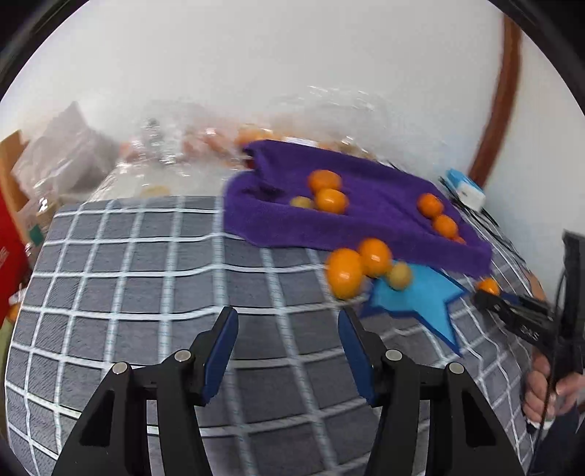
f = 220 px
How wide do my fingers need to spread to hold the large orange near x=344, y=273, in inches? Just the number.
1.1
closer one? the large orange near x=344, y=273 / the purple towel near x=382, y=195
large orange
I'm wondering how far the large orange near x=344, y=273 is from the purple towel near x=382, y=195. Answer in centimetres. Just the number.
21.8
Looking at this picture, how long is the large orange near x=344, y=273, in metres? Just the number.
0.040
